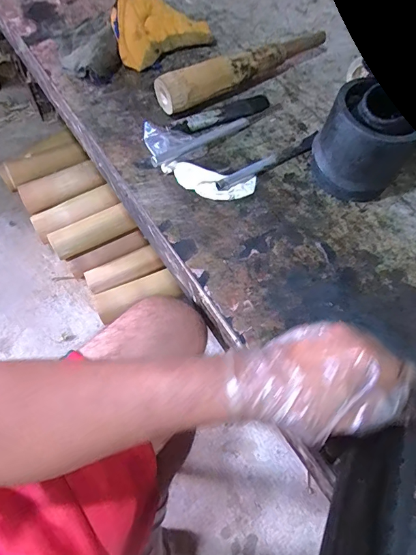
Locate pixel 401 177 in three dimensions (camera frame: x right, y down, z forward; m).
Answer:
(0.254, -0.131, 0.521)

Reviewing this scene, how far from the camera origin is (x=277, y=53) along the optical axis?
56.8 cm

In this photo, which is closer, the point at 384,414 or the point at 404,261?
the point at 384,414

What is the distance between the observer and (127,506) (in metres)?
0.400

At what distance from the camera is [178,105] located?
1.743ft

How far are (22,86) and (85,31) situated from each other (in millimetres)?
809

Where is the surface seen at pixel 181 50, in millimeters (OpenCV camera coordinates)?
(-41, -348, 606)

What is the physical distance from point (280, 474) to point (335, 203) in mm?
612

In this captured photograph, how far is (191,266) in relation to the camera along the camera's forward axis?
0.445m

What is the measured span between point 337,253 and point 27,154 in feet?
2.932

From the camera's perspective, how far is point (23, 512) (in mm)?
349

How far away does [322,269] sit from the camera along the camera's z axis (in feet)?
1.489

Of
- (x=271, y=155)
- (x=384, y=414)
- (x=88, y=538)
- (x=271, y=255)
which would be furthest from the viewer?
(x=271, y=155)

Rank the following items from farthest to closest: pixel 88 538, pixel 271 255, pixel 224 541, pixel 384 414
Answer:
pixel 224 541
pixel 271 255
pixel 88 538
pixel 384 414

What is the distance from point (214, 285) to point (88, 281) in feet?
2.029

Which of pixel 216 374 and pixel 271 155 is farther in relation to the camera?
pixel 271 155

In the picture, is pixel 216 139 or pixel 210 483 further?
pixel 210 483

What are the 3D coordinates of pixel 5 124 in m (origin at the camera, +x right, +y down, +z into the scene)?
(-0.636, -0.480, 1.243)

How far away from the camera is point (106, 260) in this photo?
1.014m

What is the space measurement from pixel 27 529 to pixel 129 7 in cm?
65.1

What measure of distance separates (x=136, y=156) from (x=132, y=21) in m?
0.218

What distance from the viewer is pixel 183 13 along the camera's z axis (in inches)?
25.81

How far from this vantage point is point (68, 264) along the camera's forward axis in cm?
101.1
